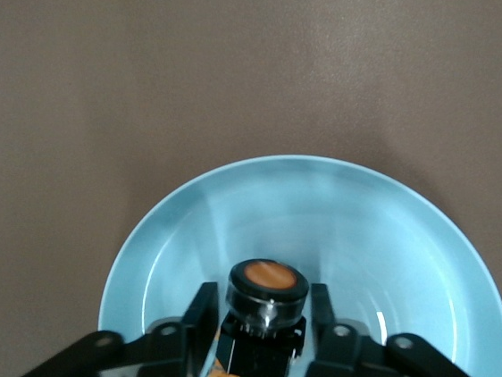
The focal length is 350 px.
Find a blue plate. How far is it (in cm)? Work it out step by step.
Position in the image: (398, 266)
Edge pixels: (130, 235), (496, 288)
Apparent size = √((496 - 130)² + (288 - 235)²) = 370 px
Real size ≈ 16.1 cm
Distance = focal length × real size / apparent size = 350 × 16.1 / 370 = 15.2 cm
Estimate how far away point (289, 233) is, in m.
0.17
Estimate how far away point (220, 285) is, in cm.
17.2
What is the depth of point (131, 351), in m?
0.11
